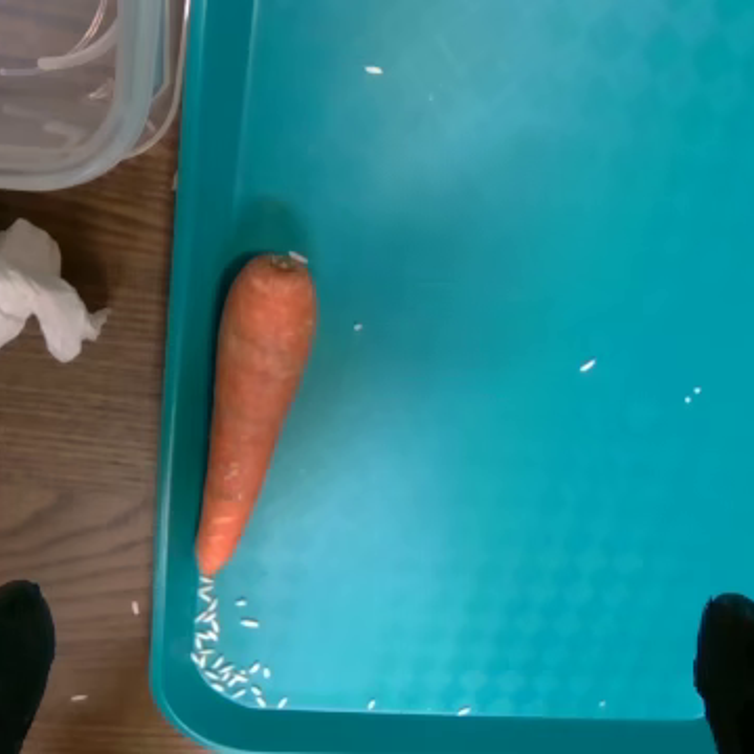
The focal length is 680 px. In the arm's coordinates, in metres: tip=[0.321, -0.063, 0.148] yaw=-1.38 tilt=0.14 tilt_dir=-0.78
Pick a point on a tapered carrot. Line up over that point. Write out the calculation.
Tapered carrot: at (271, 315)
Spot straight below the gripper: (322, 313)
Error right in the picture ≈ -0.017 m
Error up in the picture ≈ 0.007 m
Picture right, in the arm's axes = (cos(yaw), sin(yaw)) = (cos(-1.38), sin(-1.38)) = (0.190, -0.982)
Picture up, in the arm's axes = (-sin(yaw), cos(yaw)) = (0.982, 0.190)
Move = error right * picture right + error up * picture up = -0.017 * (0.190, -0.982) + 0.007 * (0.982, 0.190) = (0.004, 0.018) m
Goal = tip + move = (0.321, -0.063) + (0.004, 0.018) = (0.325, -0.045) m
Distance to move = sqrt(0.004^2 + 0.018^2) = 0.018 m
Lined up to begin with (within 0.02 m)? 0.018 < 0.02, so yes
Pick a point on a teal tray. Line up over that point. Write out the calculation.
Teal tray: at (614, 197)
Spot straight below the gripper: (322, 313)
Error right in the picture ≈ 0.099 m
Error up in the picture ≈ 0.040 m
Picture right, in the arm's axes = (cos(yaw), sin(yaw)) = (cos(-1.38), sin(-1.38)) = (0.190, -0.982)
Picture up, in the arm's axes = (-sin(yaw), cos(yaw)) = (0.982, 0.190)
Move = error right * picture right + error up * picture up = 0.099 * (0.190, -0.982) + 0.040 * (0.982, 0.190) = (0.058, -0.090) m
Goal = tip + move = (0.321, -0.063) + (0.058, -0.090) = (0.379, -0.153) m
Distance to move = sqrt(0.058^2 + (-0.090)^2) = 0.107 m
Lined up to begin with (within 0.02 m)? 0.107 >= 0.02, so no
